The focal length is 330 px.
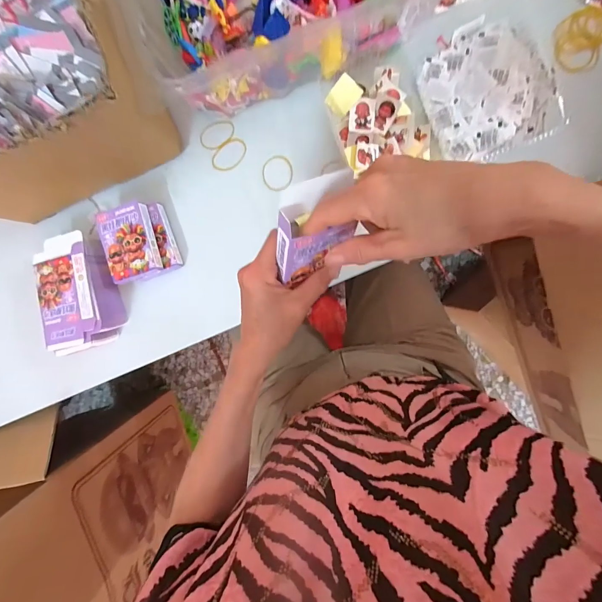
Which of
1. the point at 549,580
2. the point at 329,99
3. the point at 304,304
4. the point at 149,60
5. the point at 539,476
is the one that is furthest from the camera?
the point at 329,99

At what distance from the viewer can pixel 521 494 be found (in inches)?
8.87

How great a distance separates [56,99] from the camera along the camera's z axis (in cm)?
36.9

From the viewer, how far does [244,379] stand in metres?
0.309

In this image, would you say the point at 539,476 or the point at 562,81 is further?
the point at 562,81

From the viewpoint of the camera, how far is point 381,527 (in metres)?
0.243

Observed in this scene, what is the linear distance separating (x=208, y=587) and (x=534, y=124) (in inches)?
21.30

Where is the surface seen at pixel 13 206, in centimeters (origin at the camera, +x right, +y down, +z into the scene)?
(-36.9, -12.1, 39.6)

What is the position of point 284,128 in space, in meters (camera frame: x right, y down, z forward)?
(-0.024, -0.225, 0.437)

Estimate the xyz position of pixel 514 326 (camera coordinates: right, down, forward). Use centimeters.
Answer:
(47.8, 5.8, 80.4)

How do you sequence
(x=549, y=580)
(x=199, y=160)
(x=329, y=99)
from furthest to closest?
(x=199, y=160) → (x=329, y=99) → (x=549, y=580)

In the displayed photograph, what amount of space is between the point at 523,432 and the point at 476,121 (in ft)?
1.138

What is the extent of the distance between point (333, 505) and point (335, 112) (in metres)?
0.409

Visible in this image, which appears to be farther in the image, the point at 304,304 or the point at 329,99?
the point at 329,99

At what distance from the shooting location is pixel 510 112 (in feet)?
1.316

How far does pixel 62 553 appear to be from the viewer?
0.474 metres

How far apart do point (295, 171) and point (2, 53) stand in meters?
0.371

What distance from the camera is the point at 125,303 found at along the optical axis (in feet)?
1.534

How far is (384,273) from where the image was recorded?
54.3 cm

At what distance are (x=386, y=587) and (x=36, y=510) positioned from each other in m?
0.519

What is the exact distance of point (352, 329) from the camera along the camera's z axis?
0.603 metres

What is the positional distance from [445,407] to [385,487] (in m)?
0.108

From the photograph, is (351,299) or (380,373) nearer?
(380,373)
